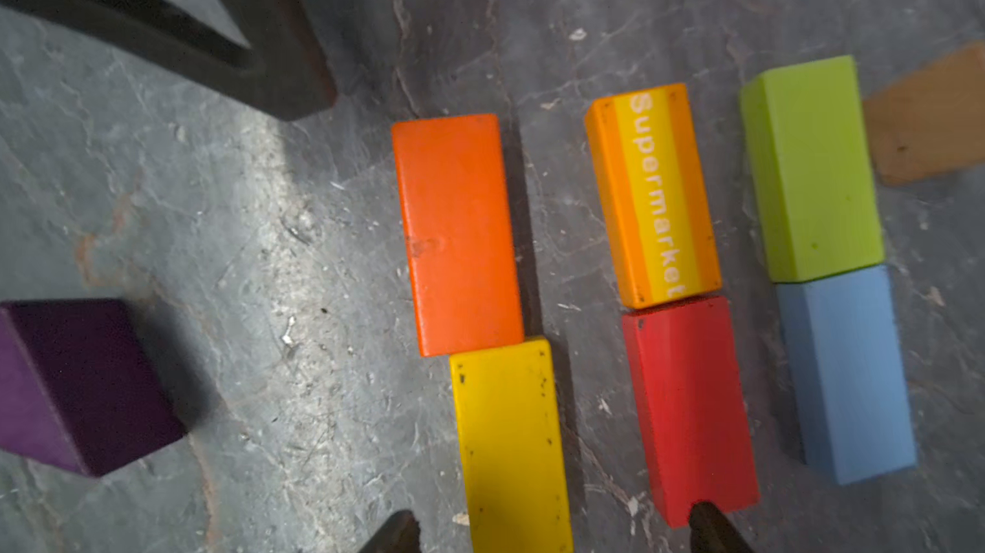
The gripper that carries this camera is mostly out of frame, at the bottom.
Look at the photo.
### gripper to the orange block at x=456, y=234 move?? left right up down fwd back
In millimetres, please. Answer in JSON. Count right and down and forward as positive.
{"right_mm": -27, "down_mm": -50, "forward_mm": 51}

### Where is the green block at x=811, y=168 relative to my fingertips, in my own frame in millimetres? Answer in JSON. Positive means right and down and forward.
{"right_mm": 77, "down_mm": -63, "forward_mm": 72}

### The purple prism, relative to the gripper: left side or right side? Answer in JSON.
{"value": "left"}

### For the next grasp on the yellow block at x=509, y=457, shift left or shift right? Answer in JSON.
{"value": "left"}

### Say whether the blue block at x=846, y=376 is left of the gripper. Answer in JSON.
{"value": false}

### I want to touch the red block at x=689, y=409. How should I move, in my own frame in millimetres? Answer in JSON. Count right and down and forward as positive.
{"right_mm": 40, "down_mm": -4, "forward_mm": 39}

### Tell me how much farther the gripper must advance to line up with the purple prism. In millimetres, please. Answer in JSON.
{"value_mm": 18}

